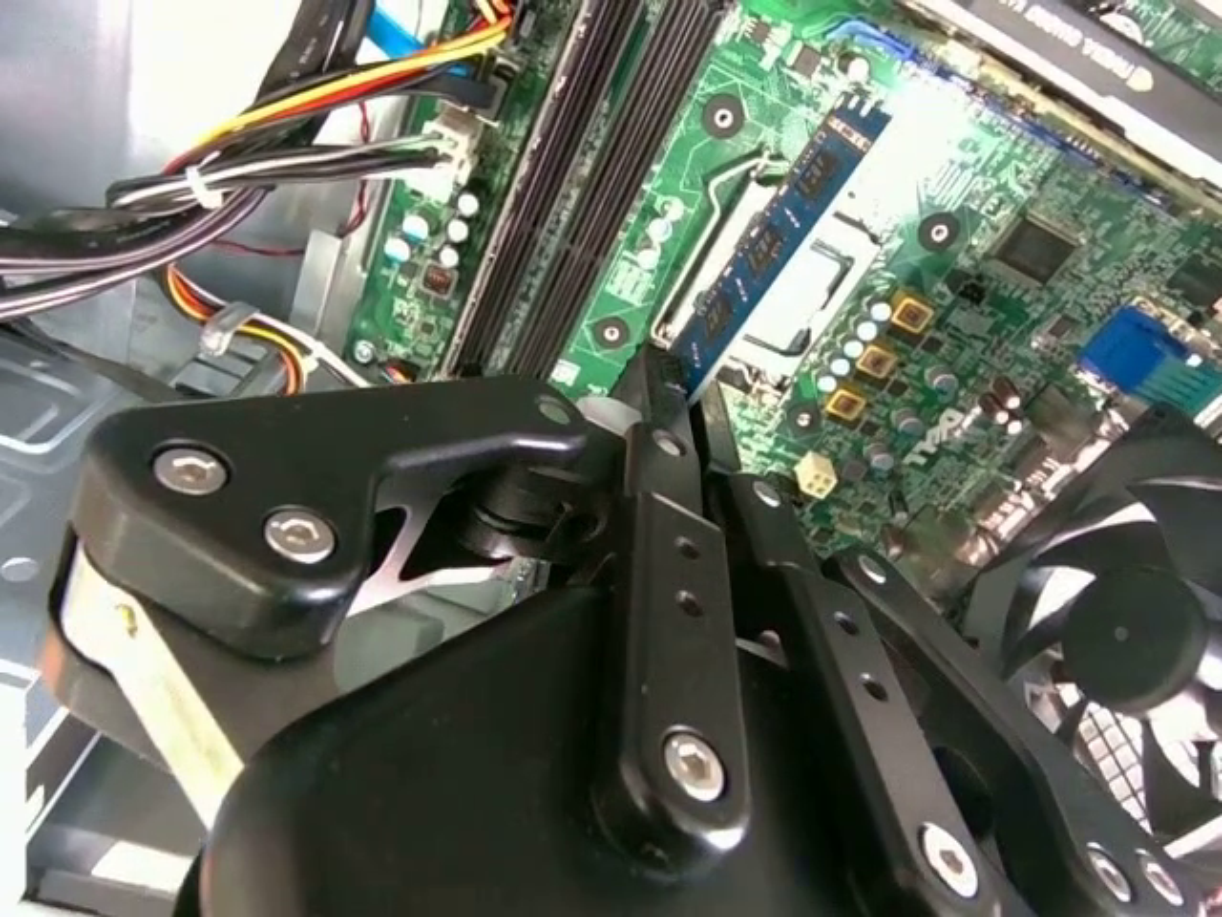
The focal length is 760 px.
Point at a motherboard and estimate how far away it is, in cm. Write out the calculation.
Pixel: (919, 272)
Edge pixels: (469, 111), (1209, 411)
Apparent size = sqrt((1209 - 469)^2 + (411 - 111)^2) = 798 px
Actual size: about 23.3 cm
Depth = focal length * actual size / apparent size = 760 * 23.3 / 798 = 22.2 cm
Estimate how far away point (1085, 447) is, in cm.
23.5
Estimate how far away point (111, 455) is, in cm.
7.2
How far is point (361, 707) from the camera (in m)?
0.065
